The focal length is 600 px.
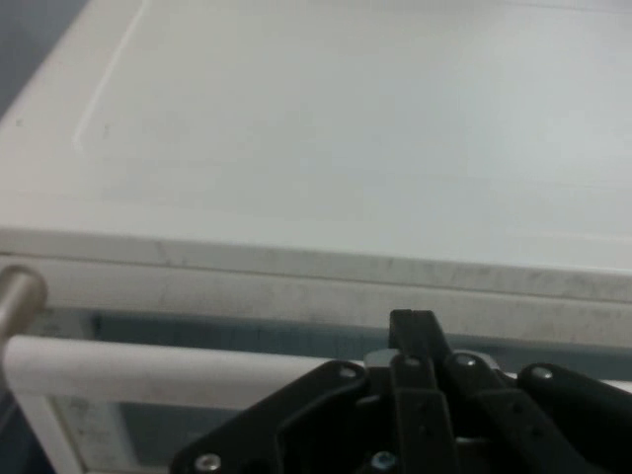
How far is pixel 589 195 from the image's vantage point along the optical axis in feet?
0.90

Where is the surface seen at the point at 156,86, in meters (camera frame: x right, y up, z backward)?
(-0.084, 0.079, -0.315)

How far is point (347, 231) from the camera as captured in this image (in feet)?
0.82

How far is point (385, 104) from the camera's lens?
318mm

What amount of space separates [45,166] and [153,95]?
70mm

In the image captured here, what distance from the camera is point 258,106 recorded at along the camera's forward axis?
0.31 meters

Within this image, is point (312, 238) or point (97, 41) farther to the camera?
point (97, 41)

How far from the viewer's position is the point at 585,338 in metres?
0.27

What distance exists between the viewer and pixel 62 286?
258 millimetres

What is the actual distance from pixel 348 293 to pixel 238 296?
0.156ft

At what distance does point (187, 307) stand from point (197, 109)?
0.10 meters

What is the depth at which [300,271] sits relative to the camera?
0.814 feet

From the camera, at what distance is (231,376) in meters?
0.22

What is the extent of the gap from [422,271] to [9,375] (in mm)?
163

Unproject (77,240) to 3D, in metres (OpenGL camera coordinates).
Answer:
(-0.096, -0.002, -0.242)

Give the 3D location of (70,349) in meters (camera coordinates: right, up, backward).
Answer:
(-0.091, -0.042, -0.223)

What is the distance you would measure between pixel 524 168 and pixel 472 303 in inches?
2.97

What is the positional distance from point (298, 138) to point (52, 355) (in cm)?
14.6

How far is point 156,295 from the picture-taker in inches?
10.24

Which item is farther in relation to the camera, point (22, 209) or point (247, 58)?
point (247, 58)
